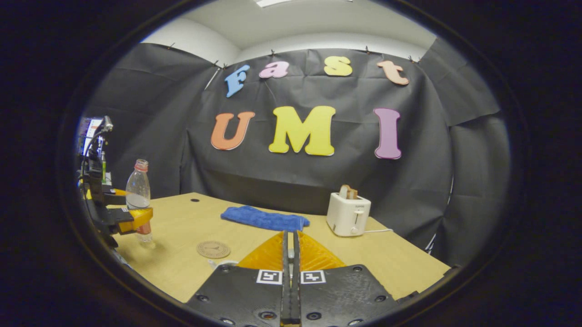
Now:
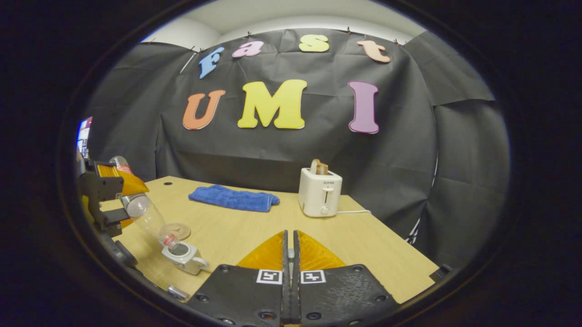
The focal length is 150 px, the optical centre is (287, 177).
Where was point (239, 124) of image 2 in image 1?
[270, 148]
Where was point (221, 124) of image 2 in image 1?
[252, 146]
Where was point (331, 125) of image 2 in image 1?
[358, 152]
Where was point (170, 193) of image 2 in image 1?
[199, 210]
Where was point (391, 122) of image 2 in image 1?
[412, 147]
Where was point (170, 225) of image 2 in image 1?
[208, 243]
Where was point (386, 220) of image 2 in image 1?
[407, 237]
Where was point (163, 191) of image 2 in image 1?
[191, 208]
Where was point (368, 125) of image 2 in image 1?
[392, 151]
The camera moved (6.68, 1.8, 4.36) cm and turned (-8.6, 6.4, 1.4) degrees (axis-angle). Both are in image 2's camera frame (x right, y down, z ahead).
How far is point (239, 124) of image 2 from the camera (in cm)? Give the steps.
Match in image 1: (270, 148)
Lens distortion: too large to triangulate
Estimated depth ≈ 71.1 cm
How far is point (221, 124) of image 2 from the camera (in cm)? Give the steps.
Match in image 1: (252, 146)
Lens distortion: too large to triangulate
Estimated depth ≈ 72.5 cm
